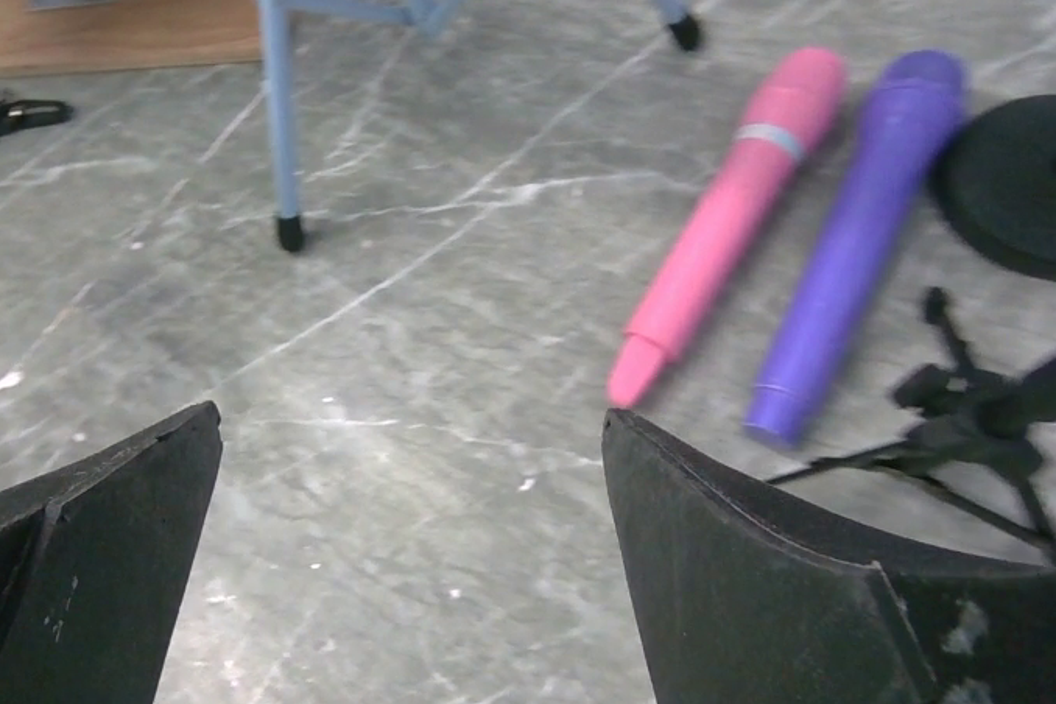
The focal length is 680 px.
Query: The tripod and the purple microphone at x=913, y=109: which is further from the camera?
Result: the purple microphone
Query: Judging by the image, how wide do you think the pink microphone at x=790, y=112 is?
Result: roughly 0.034 m
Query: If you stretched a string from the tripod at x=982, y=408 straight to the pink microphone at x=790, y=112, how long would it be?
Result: roughly 0.197 m
